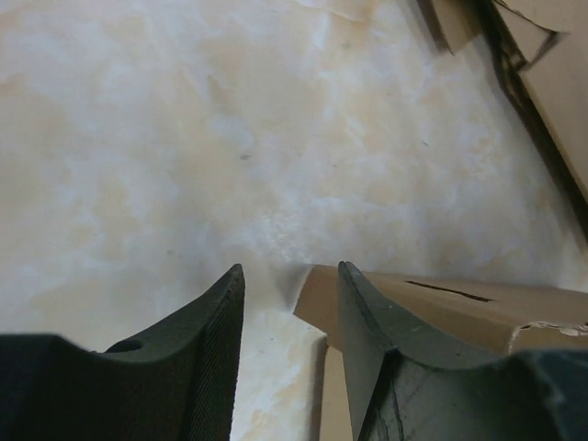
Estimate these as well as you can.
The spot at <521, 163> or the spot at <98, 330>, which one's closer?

the spot at <98, 330>

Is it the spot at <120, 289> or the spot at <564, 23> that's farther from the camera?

the spot at <564, 23>

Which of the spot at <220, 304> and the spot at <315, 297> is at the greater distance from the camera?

the spot at <315, 297>

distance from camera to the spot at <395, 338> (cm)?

8.1cm

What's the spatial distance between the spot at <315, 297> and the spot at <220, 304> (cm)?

11.2cm

